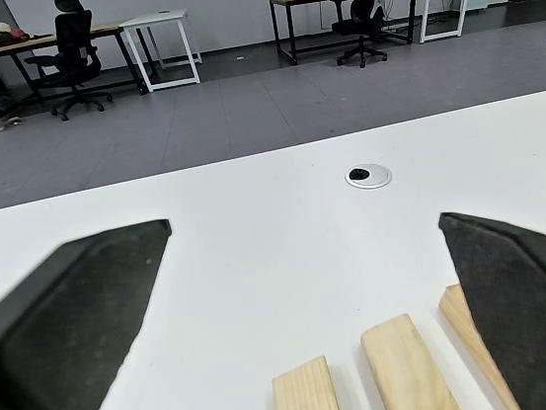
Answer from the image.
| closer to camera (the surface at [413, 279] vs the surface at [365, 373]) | the surface at [365, 373] |
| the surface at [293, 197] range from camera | 39.2 centimeters |
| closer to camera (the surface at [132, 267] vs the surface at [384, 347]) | the surface at [132, 267] |
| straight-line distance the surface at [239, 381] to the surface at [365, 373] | 9.2 centimeters |
